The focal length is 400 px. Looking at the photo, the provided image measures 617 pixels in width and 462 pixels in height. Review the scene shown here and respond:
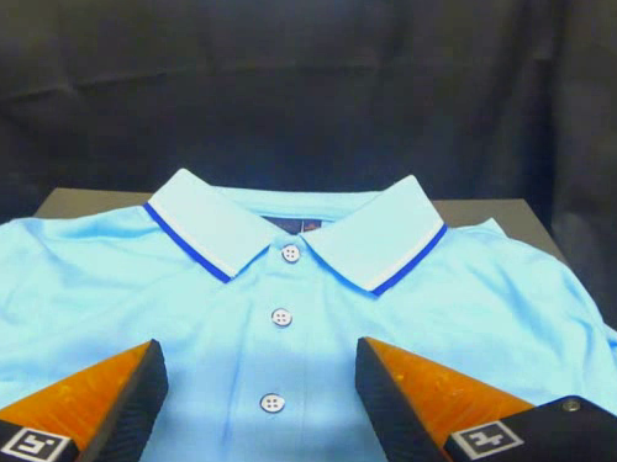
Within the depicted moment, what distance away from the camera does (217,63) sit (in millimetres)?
690

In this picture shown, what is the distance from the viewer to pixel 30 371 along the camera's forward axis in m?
0.134

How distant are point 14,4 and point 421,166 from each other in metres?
0.961

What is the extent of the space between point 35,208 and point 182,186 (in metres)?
0.813

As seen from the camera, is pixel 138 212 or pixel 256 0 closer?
pixel 138 212

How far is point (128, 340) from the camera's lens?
0.518 feet

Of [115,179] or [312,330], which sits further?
[115,179]

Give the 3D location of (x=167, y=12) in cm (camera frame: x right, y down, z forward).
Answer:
(-25.7, -46.0, 61.1)

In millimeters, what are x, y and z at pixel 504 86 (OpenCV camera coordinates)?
(428, -334, 741)

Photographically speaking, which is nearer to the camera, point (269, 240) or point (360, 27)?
point (269, 240)

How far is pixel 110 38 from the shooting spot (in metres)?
0.622

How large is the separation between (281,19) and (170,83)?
260 mm

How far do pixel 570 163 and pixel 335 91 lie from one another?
0.524 meters

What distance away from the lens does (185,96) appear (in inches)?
28.65

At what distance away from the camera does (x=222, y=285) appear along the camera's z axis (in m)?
0.189

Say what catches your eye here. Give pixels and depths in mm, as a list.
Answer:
- light blue polo shirt (157,301): 177 mm

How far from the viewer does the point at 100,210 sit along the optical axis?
0.870 ft

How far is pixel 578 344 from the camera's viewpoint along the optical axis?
6.09 inches
